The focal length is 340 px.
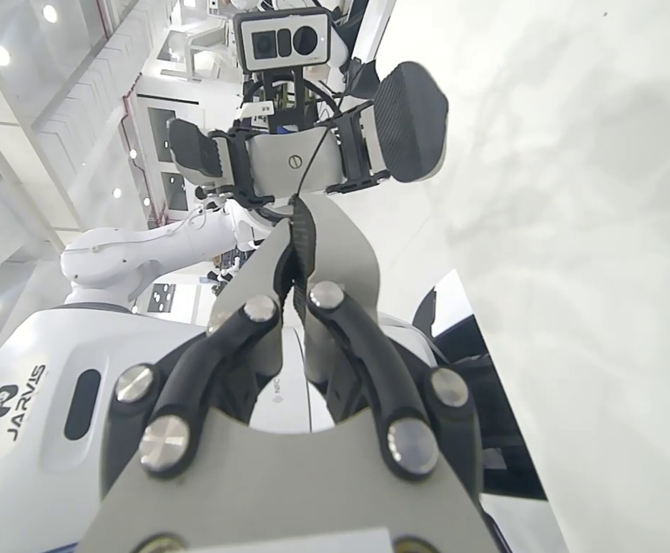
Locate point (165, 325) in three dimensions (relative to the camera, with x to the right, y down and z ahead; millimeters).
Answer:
(-242, 68, 456)

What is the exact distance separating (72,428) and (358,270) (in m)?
0.41

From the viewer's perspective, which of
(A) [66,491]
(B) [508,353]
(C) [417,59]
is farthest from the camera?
(C) [417,59]

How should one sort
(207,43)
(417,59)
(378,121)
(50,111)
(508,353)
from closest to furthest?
(378,121) < (508,353) < (417,59) < (50,111) < (207,43)

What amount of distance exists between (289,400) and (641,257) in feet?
1.20

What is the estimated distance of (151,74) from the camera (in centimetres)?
460.7

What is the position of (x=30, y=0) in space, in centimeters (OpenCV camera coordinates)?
(-347.2, -313.0, 282.1)

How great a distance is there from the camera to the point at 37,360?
355 millimetres

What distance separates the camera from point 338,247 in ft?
0.32

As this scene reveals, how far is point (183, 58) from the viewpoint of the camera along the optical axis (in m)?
4.75

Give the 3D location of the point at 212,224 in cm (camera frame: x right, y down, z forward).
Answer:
(-24.0, -10.5, 61.3)

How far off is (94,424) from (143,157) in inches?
247.32

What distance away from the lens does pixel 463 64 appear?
29.9cm

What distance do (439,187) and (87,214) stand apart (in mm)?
5566

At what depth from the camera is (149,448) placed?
0.200 ft

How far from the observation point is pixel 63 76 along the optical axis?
11.618 ft

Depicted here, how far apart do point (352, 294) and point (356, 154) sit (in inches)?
4.64

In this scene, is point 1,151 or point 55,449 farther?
point 1,151

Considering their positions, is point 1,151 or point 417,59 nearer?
point 417,59

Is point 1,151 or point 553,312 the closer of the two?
point 553,312

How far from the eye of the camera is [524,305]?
24.8 centimetres

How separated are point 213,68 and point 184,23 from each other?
3.229 ft

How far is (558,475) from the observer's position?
9.11 inches
